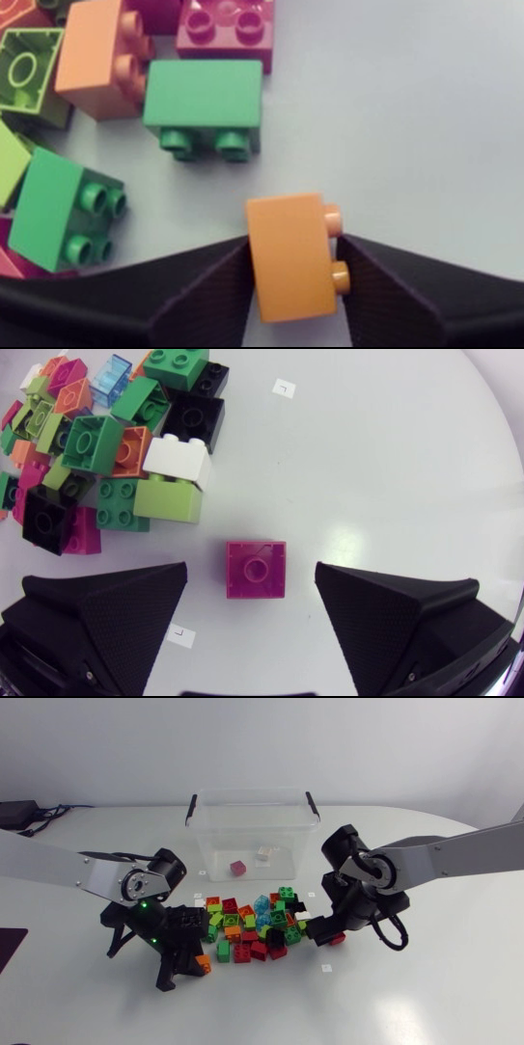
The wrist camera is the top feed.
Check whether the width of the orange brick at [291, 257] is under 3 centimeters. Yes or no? Yes.
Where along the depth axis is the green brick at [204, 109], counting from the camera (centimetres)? 9.2
